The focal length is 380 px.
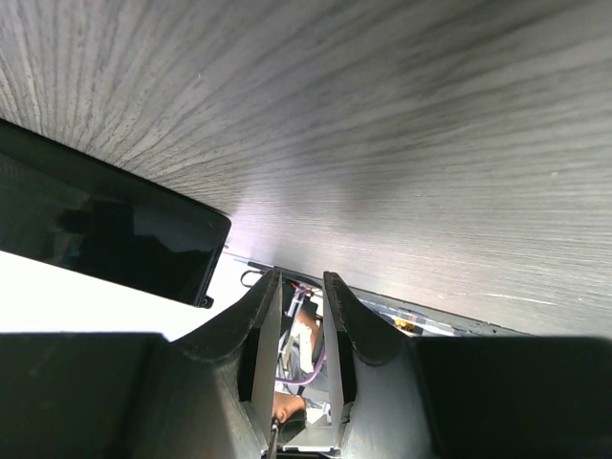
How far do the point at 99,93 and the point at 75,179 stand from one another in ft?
0.354

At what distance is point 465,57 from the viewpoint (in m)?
0.038

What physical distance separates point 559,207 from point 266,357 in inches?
2.91

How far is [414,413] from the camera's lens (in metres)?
0.037

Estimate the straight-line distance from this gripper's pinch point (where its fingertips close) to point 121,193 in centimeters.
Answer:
10.0

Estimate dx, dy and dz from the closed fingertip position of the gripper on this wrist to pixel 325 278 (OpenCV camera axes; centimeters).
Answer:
(0.9, 0.0, -1.7)

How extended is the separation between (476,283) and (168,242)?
15.0cm

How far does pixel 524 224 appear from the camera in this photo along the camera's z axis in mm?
76

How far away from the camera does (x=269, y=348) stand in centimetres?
10.5

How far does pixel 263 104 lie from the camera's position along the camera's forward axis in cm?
6.3

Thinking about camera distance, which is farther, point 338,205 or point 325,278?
point 325,278

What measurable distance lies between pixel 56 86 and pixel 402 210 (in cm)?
9.0

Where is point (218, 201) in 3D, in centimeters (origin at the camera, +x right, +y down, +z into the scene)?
(-4.2, -1.3, 17.5)

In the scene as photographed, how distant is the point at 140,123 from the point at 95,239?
10.8 centimetres

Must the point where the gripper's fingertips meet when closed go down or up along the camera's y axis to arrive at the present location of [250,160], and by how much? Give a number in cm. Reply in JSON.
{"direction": "up", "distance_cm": 3.6}

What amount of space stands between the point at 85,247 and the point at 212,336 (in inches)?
5.25

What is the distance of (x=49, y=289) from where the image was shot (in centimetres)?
75.2

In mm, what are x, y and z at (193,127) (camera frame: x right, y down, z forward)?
(-26, -23, 86)

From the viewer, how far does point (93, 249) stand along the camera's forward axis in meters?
0.181

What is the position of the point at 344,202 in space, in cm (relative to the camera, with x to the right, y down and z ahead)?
(1.0, -0.7, 10.5)

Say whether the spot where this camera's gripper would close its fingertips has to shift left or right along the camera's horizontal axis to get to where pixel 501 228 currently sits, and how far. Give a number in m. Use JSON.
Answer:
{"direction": "right", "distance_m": 0.046}

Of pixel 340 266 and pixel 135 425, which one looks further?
pixel 340 266

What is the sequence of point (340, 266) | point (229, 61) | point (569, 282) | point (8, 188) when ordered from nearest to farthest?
point (229, 61)
point (569, 282)
point (8, 188)
point (340, 266)

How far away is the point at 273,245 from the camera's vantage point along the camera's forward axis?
29.7 centimetres

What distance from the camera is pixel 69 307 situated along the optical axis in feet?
2.535

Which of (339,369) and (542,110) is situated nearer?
(542,110)

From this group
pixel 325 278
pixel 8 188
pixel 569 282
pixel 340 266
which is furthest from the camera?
pixel 340 266
